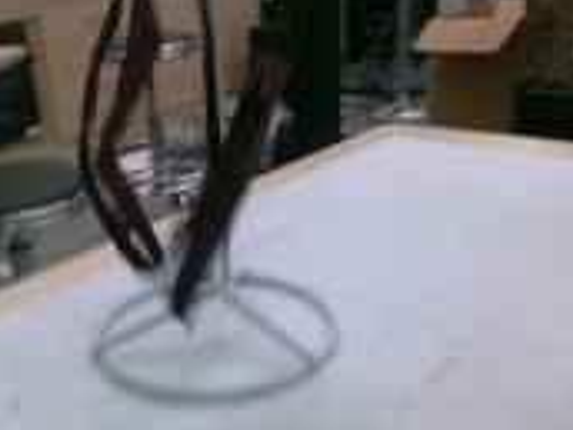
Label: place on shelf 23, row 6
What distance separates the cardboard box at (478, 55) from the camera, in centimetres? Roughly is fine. 240 cm
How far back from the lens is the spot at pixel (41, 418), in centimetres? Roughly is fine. 33 cm
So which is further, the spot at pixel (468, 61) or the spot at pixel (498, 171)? the spot at pixel (468, 61)
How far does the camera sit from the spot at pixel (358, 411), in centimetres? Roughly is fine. 34 cm
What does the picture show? A blurry view of a wire stand with dark strips hanging over it on a white-topped table, with stools and an open box in the background.
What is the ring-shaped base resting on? The ring-shaped base is on the white tabletop.
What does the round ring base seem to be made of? Metal wire
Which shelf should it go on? Shelf 23
